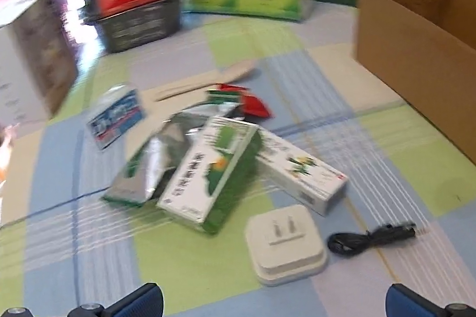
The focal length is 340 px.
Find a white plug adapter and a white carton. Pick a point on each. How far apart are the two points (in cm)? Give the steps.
White plug adapter: at (285, 245), depth ≈ 28.6 cm
White carton: at (16, 54), depth ≈ 34.0 cm
Offset across the image ≈ 44.1 cm
Depth offset = 34.0 - 28.6 = 5.4 cm
Straight-line distance = sqrt(offset across the image^2 + depth offset^2) = sqrt(44.1^2 + 5.4^2) = 44.4 cm
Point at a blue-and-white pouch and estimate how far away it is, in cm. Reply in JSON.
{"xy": [117, 118], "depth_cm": 38.8}
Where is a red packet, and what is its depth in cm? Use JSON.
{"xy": [252, 100], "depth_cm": 41.0}
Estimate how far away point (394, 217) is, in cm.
33.1
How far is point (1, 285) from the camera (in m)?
0.292
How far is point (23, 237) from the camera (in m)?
0.329
